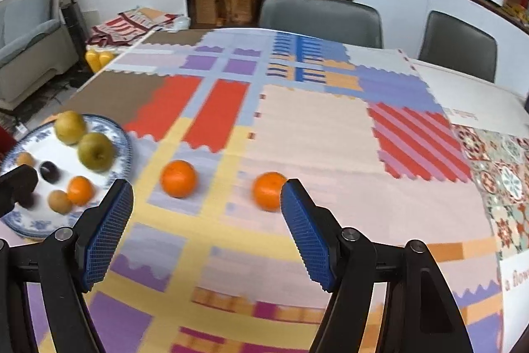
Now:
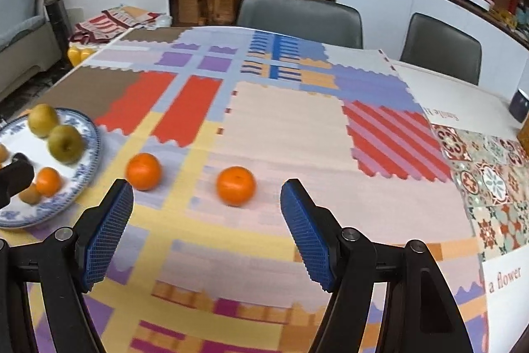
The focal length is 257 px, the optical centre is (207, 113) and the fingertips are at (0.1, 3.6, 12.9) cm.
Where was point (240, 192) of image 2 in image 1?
[276, 197]
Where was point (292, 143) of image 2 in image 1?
[321, 147]
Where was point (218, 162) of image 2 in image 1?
[252, 167]
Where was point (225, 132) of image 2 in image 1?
[256, 137]
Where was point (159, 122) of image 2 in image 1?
[190, 127]
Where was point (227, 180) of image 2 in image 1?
[263, 185]
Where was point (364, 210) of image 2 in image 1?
[390, 212]
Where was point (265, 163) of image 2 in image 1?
[297, 167]
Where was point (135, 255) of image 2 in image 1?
[173, 263]
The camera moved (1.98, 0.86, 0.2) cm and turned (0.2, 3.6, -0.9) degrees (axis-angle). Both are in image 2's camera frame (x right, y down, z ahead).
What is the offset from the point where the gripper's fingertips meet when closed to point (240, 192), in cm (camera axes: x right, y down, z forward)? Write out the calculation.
In image 1: (276, 197)
Lens distortion: too large to triangulate
Depth ≈ 23.7 cm
Right of the camera ≈ 3.2 cm
Down from the camera ≈ 7.6 cm
Offset = (right, down, depth) − fingertips = (3.2, 7.6, 23.7) − (0.1, 3.6, 12.9) = (3.1, 4.0, 10.8) cm
Between the fingers? no
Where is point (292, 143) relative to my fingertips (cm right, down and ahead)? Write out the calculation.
In image 1: (321, 147)
Lens distortion: too large to triangulate
Depth ≈ 32.6 cm
Right of the camera ≈ 11.3 cm
Down from the camera ≈ 4.1 cm
Offset = (right, down, depth) − fingertips = (11.3, 4.1, 32.6) − (0.1, 3.6, 12.9) = (11.2, 0.5, 19.7) cm
Between the fingers? no
